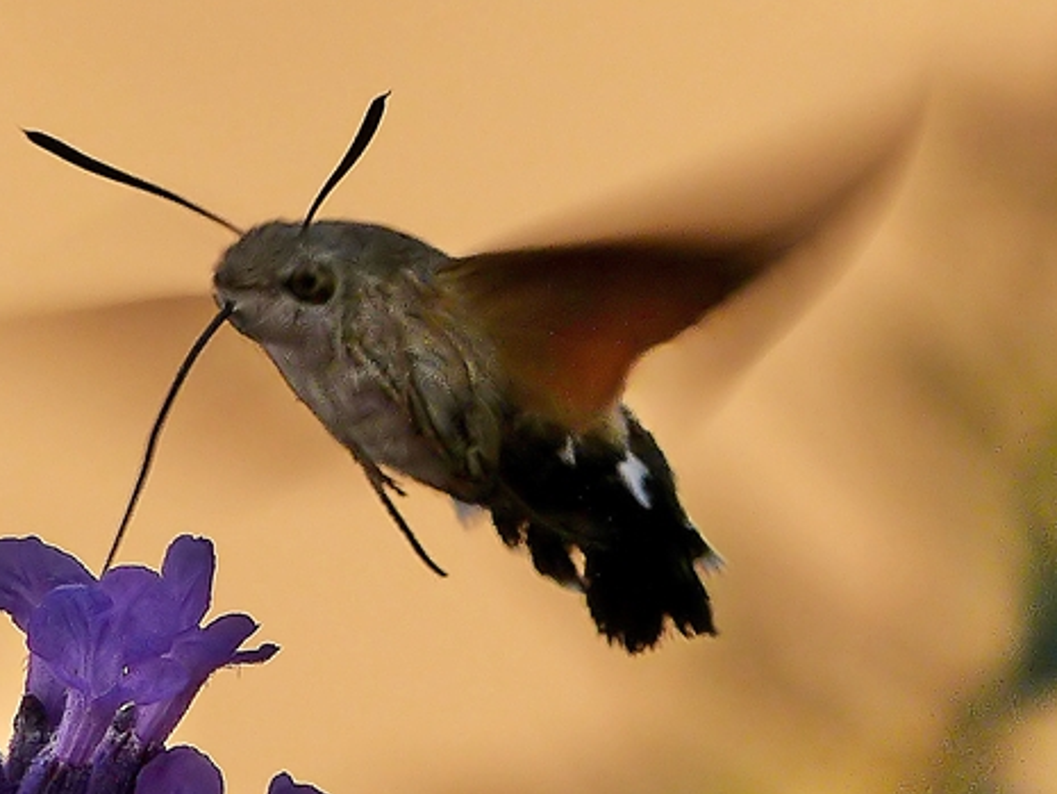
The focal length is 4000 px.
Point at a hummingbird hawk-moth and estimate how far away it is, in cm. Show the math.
Position in the image: (494, 371)
Edge pixels: (28, 135), (714, 560)
Apparent span = sqrt((714 - 28)^2 + (560 - 135)^2) = 807 px
Real span ≈ 4.4 cm
Distance = focal length * real span / apparent span = 4000 * 4.4 / 807 = 21.8 cm
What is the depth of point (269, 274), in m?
0.223
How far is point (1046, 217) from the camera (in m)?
0.295
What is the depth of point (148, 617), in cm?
17.4
